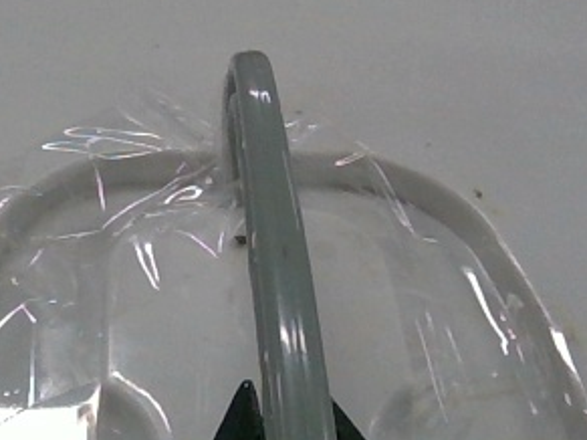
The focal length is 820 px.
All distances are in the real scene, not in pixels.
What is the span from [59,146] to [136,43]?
1.48 inches

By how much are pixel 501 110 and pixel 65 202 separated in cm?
9.4

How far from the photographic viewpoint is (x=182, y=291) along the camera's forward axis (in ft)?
0.44

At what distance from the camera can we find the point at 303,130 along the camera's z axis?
168 mm

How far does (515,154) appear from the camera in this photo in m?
0.17

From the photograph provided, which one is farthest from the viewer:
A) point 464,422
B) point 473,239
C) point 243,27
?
point 243,27

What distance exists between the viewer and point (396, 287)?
141 millimetres

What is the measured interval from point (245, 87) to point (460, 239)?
6.8 centimetres

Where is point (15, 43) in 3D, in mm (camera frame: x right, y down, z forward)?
(-63, -40, 179)

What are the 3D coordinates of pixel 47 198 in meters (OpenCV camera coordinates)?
(-0.045, -0.004, 0.146)

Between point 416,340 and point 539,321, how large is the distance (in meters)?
0.02

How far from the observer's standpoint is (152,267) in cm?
13.7

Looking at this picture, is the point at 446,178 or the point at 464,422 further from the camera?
the point at 446,178

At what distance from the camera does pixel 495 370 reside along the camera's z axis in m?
0.13

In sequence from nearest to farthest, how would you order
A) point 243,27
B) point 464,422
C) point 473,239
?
point 464,422
point 473,239
point 243,27

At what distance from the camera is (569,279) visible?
0.15 m

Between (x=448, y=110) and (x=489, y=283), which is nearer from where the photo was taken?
(x=489, y=283)

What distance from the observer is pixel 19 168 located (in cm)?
15.0

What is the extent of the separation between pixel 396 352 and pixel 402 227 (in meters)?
0.03

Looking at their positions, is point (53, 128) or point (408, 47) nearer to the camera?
point (53, 128)

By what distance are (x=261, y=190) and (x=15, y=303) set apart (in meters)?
0.06

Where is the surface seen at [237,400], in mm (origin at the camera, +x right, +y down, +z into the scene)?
(-6, 19, 83)

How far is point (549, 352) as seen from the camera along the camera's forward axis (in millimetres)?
135
